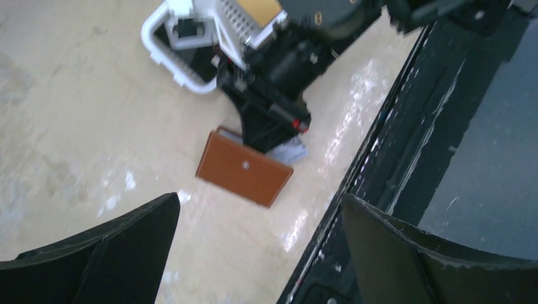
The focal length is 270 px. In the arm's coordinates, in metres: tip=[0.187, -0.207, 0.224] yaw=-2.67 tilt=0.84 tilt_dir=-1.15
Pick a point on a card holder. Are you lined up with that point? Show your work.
Card holder: pixel (236, 168)
Where the gripper would land if lowered straight down: (255, 171)
Offset right in the image ≈ -0.023 m
Offset up in the image ≈ 0.006 m
Image right, in the arm's axes = (cos(yaw), sin(yaw)) = (cos(-2.67), sin(-2.67)) = (-0.891, -0.454)
Image up, in the arm's axes = (-sin(yaw), cos(yaw)) = (0.454, -0.891)
Move = offset right * image right + offset up * image up = -0.023 * (-0.891, -0.454) + 0.006 * (0.454, -0.891) = (0.023, 0.005) m
Goal = tip + move = (0.187, -0.207) + (0.023, 0.005) = (0.210, -0.202) m
Length of the move = sqrt(0.023^2 + 0.005^2) = 0.024 m
Lined up (within 0.02 m)? 0.024 >= 0.02, so no
